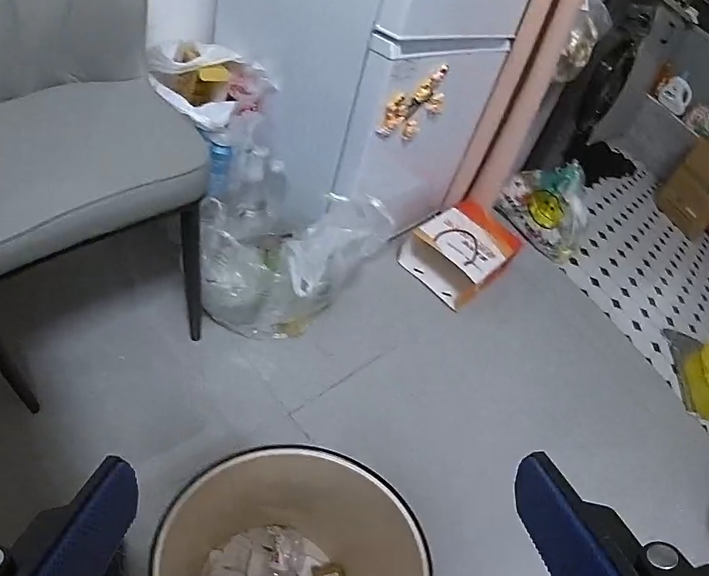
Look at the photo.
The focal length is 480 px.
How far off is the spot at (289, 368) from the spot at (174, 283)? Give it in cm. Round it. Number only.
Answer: 32
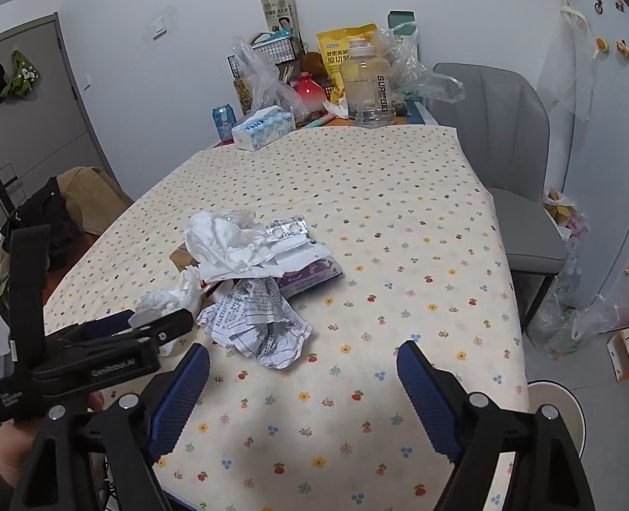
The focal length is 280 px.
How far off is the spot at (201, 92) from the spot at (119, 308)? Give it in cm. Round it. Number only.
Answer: 118
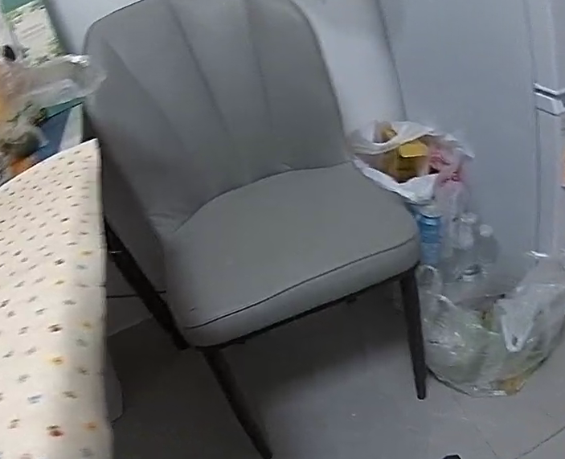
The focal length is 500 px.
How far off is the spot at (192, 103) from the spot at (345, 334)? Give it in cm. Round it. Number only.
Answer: 66
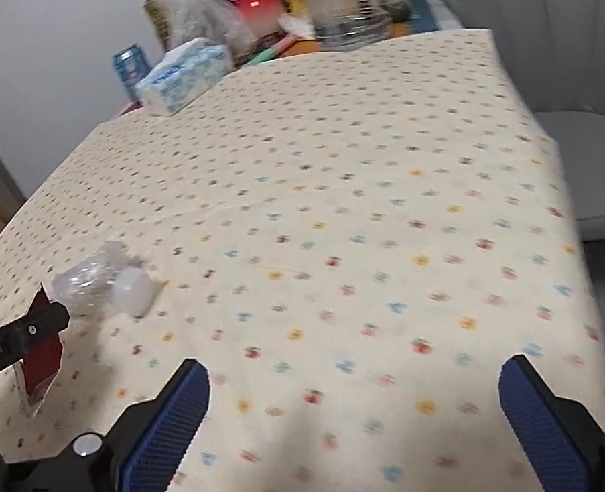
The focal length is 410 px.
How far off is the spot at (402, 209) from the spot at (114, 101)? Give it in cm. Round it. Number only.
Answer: 128
